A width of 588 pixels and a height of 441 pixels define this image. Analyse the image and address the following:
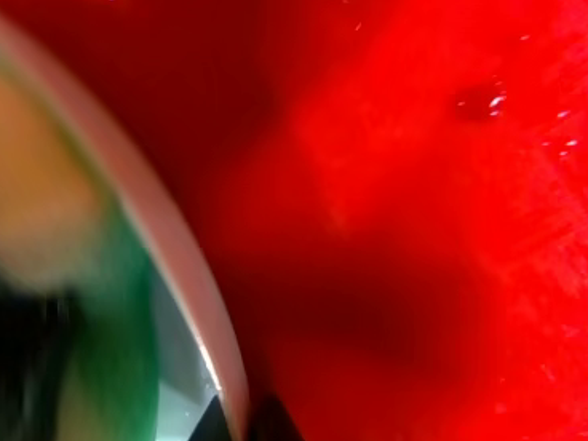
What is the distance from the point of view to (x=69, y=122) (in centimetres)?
7.8

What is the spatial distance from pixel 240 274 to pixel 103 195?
1.05 inches

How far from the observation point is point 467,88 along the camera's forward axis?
6.9 centimetres

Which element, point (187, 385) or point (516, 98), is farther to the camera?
point (187, 385)

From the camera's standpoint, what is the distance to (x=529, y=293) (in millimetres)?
74

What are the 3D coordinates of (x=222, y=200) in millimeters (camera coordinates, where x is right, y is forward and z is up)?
(-12, 86, 3)

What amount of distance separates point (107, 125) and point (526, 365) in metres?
0.075

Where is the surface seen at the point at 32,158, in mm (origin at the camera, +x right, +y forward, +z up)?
(-39, 74, 9)

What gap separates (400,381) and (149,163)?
0.181 ft

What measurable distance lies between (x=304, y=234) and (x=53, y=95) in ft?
0.149

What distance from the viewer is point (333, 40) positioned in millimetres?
72

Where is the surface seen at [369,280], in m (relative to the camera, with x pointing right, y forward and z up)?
(0.012, 0.082, -0.009)

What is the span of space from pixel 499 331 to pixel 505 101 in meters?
0.033

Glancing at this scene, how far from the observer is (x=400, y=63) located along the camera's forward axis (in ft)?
0.231

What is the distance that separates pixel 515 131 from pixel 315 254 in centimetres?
3.3

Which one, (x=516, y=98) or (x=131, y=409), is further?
(x=131, y=409)

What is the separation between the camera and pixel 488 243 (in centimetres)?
7.4

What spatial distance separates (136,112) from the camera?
87 millimetres

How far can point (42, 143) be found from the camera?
0.245ft

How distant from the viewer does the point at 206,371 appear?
0.296ft
